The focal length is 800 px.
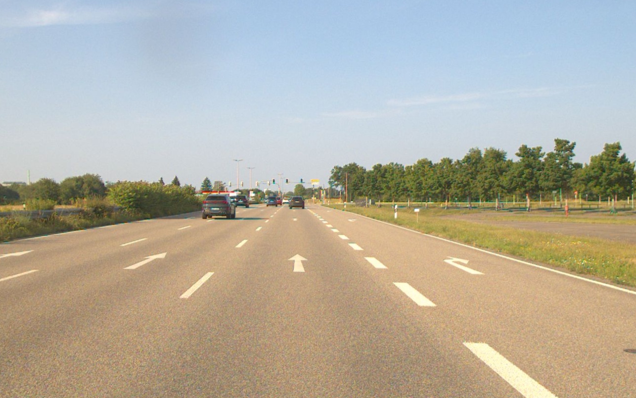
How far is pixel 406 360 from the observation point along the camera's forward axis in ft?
25.2

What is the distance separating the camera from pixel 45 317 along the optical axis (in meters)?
9.90

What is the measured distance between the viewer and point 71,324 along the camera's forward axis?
9.46m

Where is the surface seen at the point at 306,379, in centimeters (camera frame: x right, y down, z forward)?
(-10, 147, 681)

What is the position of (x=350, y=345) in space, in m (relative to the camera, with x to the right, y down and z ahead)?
(0.35, 1.47, 8.47)

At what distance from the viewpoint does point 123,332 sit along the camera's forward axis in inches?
353

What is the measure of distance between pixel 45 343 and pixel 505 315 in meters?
5.87

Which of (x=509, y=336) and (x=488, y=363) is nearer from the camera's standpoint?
(x=488, y=363)

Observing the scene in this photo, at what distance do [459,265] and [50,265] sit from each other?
9117mm

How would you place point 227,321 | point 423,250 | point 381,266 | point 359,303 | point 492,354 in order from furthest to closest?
point 423,250 → point 381,266 → point 359,303 → point 227,321 → point 492,354

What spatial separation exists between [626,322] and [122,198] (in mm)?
42102

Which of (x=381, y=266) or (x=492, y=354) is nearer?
(x=492, y=354)

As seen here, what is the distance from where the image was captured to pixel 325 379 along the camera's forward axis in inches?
268

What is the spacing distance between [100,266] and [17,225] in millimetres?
11185

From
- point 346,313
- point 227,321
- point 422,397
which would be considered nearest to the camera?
point 422,397

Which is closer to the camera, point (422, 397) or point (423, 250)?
point (422, 397)

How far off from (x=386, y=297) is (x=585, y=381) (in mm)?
5560

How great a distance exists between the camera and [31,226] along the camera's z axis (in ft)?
102

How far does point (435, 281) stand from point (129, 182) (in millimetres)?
39215

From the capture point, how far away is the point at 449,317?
10.4 meters

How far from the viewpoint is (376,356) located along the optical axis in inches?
307

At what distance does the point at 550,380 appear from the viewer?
22.3 feet

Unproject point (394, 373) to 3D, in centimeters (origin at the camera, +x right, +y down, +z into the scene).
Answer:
(67, 147, 705)
